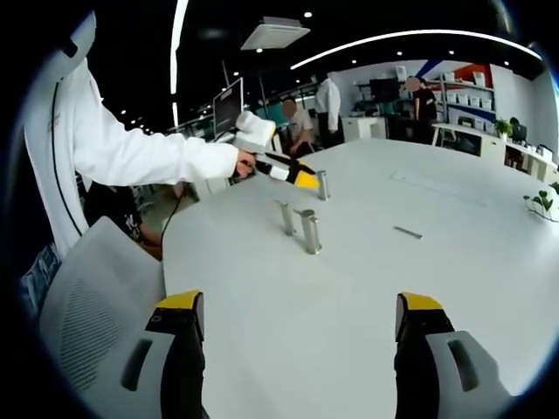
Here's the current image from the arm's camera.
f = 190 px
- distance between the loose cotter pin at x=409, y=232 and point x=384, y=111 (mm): 4203
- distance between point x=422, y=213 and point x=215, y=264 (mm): 390
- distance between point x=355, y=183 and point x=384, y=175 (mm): 106
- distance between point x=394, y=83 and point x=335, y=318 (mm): 4560
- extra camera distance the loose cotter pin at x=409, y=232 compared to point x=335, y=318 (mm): 85
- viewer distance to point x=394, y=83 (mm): 2832
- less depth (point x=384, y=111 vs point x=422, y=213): point x=422, y=213
